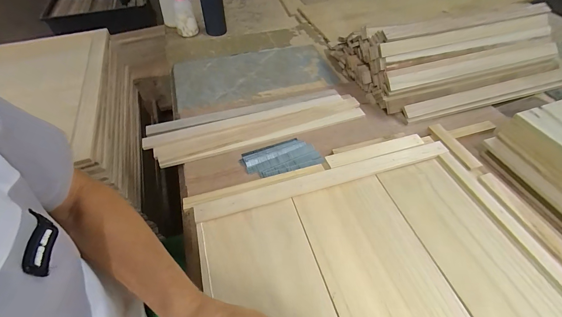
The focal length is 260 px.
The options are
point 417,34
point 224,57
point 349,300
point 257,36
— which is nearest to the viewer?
point 349,300

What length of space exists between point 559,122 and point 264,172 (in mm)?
488

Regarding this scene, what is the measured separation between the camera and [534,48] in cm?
60.4

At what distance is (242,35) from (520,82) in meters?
0.757

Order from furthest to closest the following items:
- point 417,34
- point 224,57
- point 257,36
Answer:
point 257,36 > point 224,57 > point 417,34

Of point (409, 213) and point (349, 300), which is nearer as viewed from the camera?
point (349, 300)

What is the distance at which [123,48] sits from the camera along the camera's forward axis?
54.85 inches

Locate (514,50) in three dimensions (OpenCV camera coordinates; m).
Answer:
(0.539, -0.248, 0.597)

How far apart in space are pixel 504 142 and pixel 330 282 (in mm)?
392

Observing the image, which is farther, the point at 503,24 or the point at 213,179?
the point at 503,24

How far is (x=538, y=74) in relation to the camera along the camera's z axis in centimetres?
59.6

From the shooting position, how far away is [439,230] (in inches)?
15.10

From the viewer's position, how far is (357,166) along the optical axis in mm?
450

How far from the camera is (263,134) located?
1.673 feet

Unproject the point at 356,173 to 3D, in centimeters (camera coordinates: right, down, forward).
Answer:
(12.9, 2.6, 44.4)

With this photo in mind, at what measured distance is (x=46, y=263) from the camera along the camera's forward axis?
0.187 meters

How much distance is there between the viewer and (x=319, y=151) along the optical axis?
0.493m

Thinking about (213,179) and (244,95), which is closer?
(213,179)

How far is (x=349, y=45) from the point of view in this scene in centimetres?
65.5

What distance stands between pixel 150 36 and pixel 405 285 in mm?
1525

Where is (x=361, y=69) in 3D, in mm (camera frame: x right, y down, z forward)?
(187, -206, 603)

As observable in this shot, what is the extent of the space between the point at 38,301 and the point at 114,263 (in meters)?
0.099

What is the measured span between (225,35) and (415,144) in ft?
2.067
